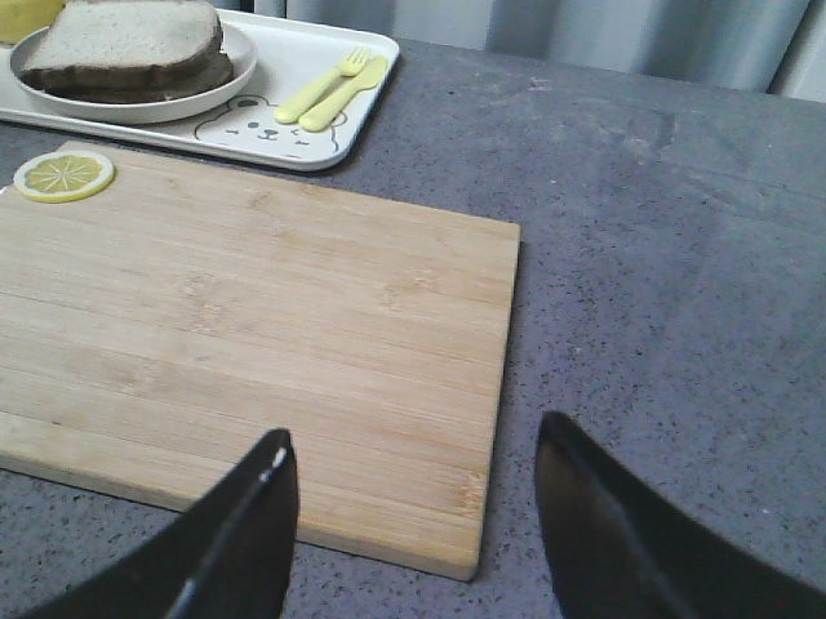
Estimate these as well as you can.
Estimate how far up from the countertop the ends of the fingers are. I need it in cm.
roughly 16.1 cm
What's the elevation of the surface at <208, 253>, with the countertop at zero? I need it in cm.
roughly 1.6 cm
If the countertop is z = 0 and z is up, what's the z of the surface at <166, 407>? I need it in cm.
roughly 1.6 cm
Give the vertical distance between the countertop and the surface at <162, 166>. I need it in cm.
roughly 1.7 cm
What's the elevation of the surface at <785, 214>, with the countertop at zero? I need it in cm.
roughly 0.0 cm
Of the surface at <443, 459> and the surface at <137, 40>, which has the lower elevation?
the surface at <443, 459>
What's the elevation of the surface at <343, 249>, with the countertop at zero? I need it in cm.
roughly 1.7 cm
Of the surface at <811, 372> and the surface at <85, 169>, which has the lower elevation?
the surface at <811, 372>
